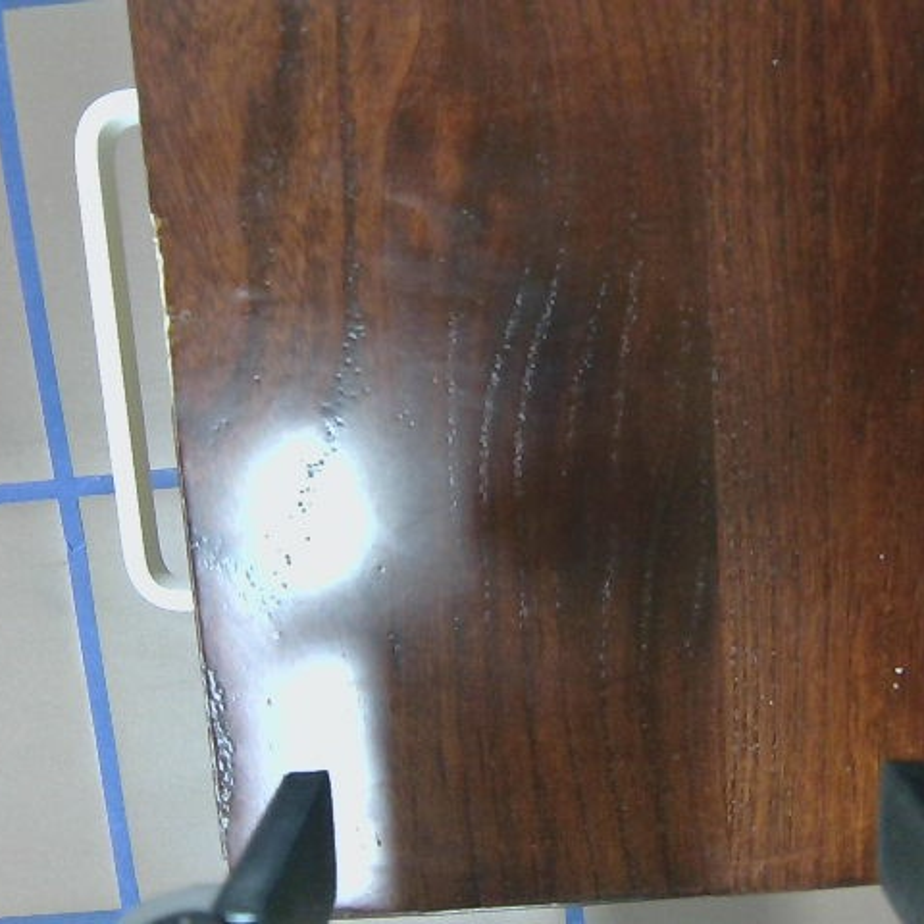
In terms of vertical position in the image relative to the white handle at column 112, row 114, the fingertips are further down.
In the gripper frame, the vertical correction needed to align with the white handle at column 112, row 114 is 153 mm up.
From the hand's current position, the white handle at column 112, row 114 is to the left.
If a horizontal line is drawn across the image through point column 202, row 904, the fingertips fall above it.
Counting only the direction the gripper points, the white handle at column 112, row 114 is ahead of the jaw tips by 135 mm.
